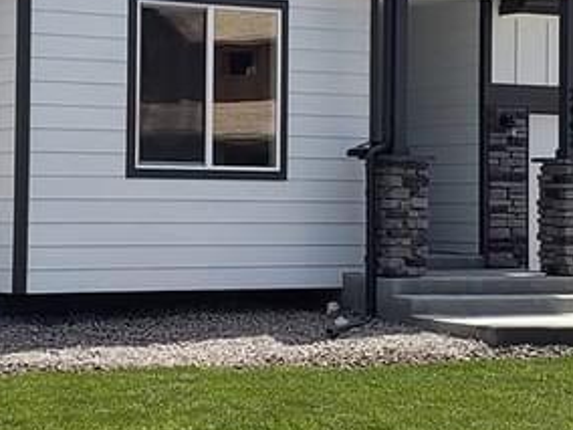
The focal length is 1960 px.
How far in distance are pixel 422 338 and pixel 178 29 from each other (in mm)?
3559

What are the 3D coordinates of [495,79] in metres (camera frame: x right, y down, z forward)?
(2.10, -1.36, 19.61)

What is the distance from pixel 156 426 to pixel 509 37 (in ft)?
29.6

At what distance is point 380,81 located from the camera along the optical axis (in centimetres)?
1795

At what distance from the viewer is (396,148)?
17.7 meters

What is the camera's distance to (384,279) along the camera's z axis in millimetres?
17511

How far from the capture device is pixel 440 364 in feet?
49.6

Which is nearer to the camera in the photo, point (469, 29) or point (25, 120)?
point (25, 120)

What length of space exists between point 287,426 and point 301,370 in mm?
2408

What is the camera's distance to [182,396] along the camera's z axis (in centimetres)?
1300

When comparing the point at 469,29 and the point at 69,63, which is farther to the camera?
the point at 469,29

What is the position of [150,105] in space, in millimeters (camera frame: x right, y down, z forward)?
(-1199, -959, 17204)

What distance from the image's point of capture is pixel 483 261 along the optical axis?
765 inches

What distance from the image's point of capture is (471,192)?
19.8 meters

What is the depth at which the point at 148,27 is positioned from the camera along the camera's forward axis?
17170 millimetres

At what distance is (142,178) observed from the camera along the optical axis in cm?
1714

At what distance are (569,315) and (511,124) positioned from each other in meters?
2.77

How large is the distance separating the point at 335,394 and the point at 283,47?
17.0ft

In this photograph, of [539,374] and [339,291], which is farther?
[339,291]

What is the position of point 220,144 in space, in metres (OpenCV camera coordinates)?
(-0.59, -0.64, 17.57)

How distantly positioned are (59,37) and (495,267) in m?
5.34
